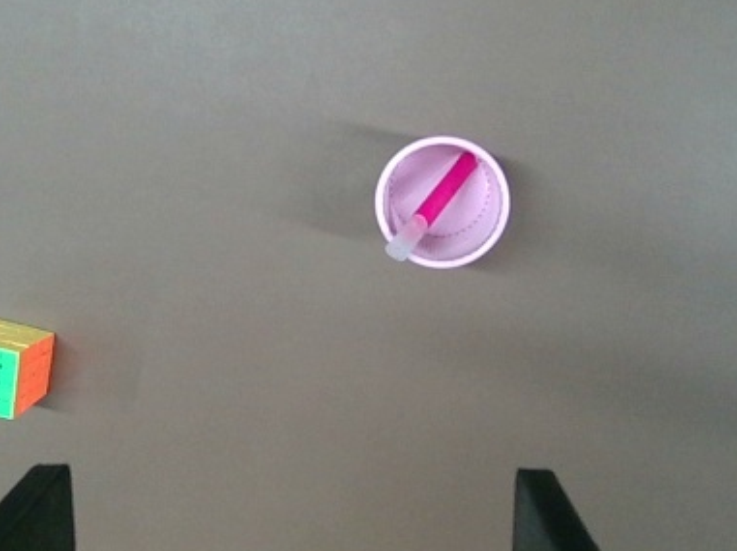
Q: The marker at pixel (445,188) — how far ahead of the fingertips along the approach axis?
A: Still 39.5 cm.
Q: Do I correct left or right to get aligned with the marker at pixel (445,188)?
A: The marker at pixel (445,188)? right.
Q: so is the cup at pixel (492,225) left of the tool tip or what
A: No.
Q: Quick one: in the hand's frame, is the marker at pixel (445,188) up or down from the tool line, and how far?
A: Move 6.0 cm up.
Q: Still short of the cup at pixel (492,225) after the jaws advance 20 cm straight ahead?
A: Yes.
